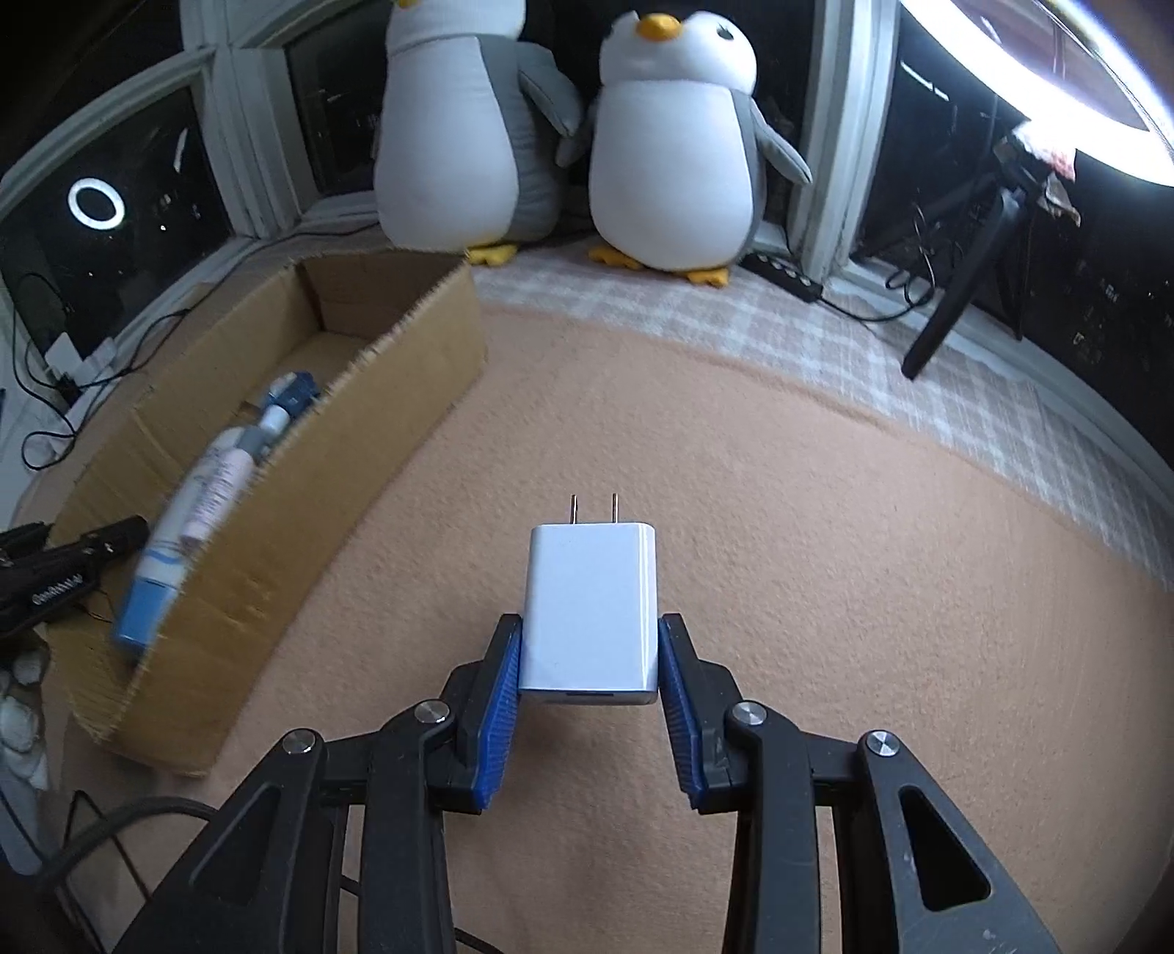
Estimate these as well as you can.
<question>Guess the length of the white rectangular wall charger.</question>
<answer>In real life, the white rectangular wall charger is about 4.7 cm long.</answer>
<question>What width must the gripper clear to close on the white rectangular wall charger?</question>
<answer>Side to side, the width of the white rectangular wall charger is about 3.3 cm.</answer>
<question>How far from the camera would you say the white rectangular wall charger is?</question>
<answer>Seen from the camera, the white rectangular wall charger lies at a depth of 10.9 cm.</answer>
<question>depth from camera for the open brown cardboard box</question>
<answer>The distance from the camera to the open brown cardboard box is 12.2 cm.</answer>
